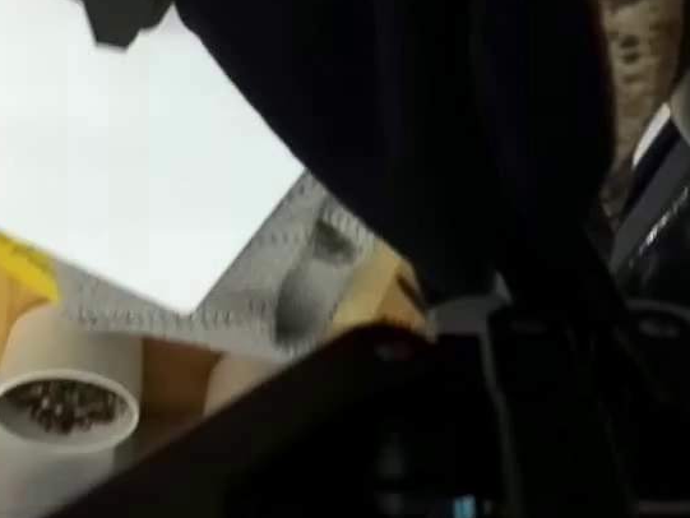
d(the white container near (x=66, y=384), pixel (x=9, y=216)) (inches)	6
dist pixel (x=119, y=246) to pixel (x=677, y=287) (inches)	11
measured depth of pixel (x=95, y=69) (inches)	15
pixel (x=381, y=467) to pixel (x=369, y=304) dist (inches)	17
